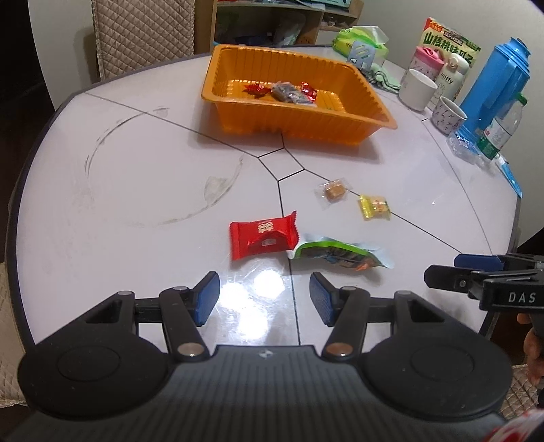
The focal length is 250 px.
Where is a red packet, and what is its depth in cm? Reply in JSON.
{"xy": [276, 234], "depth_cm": 23.0}
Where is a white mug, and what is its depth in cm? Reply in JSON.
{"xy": [418, 88], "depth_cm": 46.2}
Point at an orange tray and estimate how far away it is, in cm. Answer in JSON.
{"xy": [361, 118], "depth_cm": 30.6}
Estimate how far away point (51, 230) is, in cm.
21.9
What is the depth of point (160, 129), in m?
0.329
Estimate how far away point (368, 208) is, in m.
0.299
